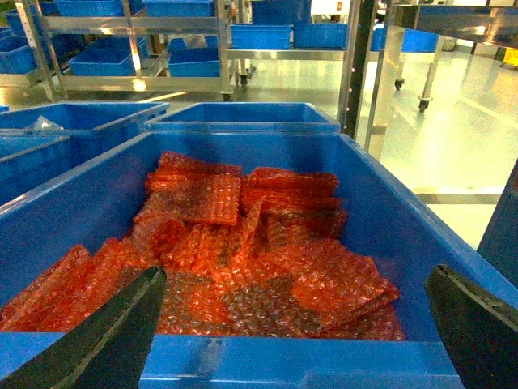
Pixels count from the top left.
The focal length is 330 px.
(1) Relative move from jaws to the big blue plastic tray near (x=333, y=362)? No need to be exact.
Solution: right: 2 cm, then down: 5 cm, then forward: 0 cm
